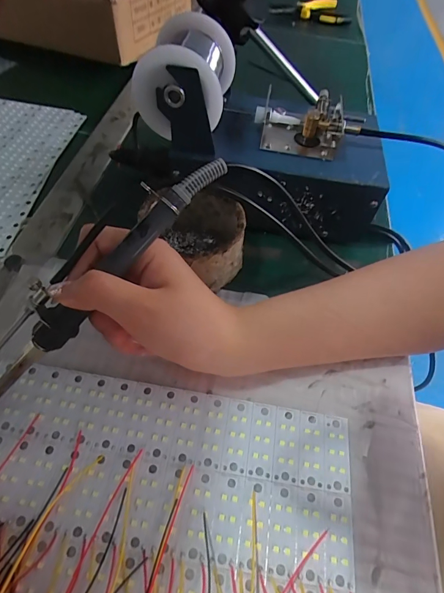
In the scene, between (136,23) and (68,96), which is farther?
(68,96)

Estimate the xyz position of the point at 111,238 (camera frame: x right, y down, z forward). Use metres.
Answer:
(-0.066, -0.035, 0.214)

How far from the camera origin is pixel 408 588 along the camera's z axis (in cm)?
19.2

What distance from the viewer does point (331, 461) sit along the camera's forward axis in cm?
22.5

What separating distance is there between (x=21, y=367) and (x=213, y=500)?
13.9 cm

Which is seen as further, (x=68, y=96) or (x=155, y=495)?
(x=68, y=96)

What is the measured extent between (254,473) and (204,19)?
31.6cm

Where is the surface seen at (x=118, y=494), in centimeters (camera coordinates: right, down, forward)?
(-6.0, 11.4, 20.7)

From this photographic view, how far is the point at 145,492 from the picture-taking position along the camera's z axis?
208 mm

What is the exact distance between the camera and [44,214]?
1.083 ft

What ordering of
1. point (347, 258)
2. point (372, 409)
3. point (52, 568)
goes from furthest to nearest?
point (347, 258)
point (372, 409)
point (52, 568)

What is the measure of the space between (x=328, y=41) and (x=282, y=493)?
0.695 meters

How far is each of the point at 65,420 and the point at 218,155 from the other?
22.2 cm

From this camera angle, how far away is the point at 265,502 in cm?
21.1

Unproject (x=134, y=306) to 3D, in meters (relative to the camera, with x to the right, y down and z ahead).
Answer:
(-0.046, 0.005, 0.190)

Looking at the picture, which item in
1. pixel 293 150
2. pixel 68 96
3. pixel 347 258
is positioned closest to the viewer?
pixel 293 150

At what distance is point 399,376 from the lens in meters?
0.265

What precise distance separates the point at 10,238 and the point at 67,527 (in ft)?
0.773

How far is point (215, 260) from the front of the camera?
0.265 metres

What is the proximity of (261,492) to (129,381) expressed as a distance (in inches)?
4.32

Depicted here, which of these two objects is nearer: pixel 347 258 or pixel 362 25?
pixel 347 258

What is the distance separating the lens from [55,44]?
0.482 metres

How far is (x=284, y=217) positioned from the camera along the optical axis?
12.51 inches
